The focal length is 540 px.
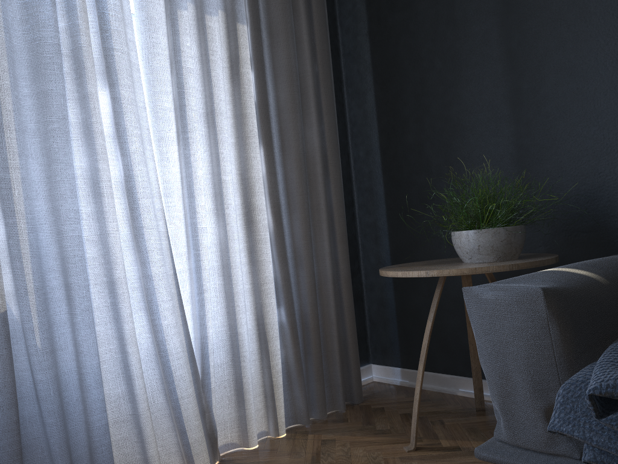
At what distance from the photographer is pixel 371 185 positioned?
8.65 feet

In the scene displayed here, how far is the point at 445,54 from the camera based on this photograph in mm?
2282

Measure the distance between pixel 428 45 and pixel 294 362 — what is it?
4.83 ft

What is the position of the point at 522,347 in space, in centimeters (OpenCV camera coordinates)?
(47, 23, 117)

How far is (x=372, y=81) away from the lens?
2589 millimetres

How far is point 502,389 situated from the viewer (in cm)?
121

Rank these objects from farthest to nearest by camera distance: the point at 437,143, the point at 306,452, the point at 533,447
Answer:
the point at 437,143 > the point at 306,452 > the point at 533,447

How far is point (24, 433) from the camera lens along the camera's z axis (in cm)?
148

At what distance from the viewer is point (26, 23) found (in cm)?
155

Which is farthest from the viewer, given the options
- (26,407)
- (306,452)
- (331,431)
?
(331,431)

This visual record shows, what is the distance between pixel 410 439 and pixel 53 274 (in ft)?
4.14

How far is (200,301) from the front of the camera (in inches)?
72.5

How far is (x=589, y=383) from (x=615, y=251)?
0.98 metres

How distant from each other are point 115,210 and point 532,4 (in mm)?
1670

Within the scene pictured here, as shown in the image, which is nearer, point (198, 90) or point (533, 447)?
point (533, 447)

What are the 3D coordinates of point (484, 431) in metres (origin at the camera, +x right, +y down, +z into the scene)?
(0.62, 0.68, 1.90)

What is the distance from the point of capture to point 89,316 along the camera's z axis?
1.56 meters

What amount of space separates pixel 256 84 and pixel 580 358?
1.49 metres

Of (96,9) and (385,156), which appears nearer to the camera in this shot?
(96,9)

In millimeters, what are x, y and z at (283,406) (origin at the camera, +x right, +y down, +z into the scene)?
(-98, 638, 2055)

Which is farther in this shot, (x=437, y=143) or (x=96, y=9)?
(x=437, y=143)

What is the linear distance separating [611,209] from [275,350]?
1.30 m

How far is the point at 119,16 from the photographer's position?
67.1 inches
